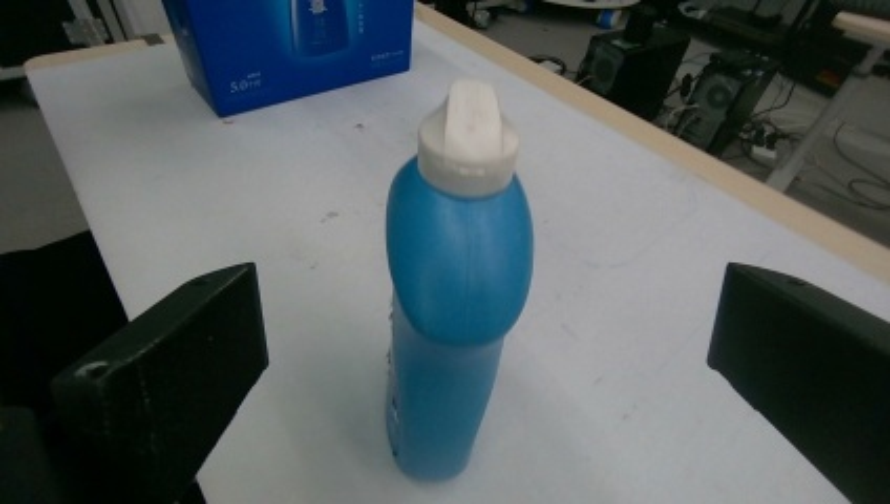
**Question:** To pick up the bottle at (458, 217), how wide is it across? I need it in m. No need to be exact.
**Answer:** Best guess: 0.04 metres.

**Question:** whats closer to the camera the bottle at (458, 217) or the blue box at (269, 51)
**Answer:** It's the bottle.

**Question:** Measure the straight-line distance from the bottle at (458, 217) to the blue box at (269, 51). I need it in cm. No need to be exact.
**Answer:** It's about 42 centimetres.

